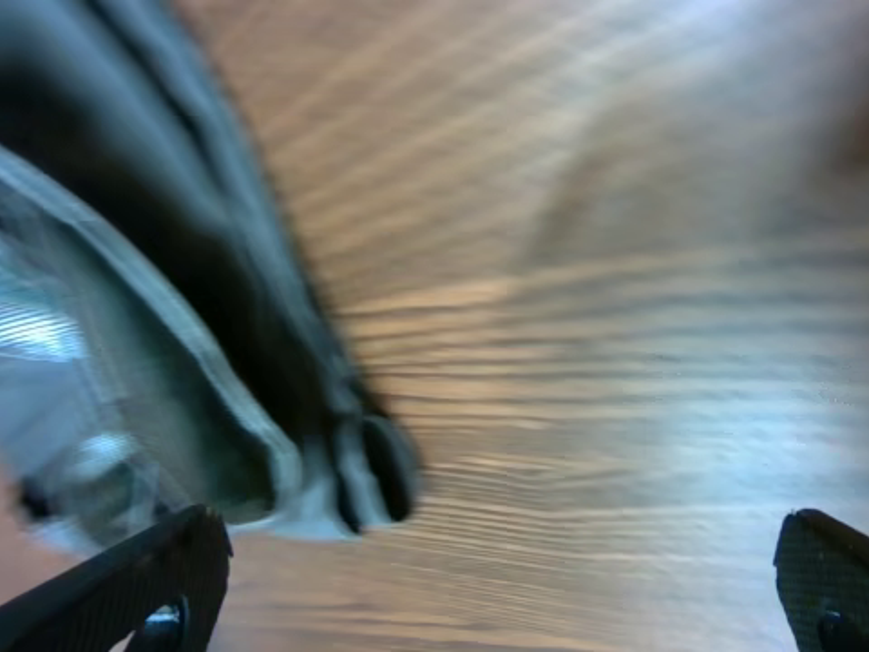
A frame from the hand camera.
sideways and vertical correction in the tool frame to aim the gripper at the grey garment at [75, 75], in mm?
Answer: 143 mm left, then 66 mm up.
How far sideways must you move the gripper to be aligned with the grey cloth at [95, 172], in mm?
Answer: 139 mm left.
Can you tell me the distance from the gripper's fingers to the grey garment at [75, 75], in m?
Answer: 0.210 m.
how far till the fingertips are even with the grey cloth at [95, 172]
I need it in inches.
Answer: 5.1 in.
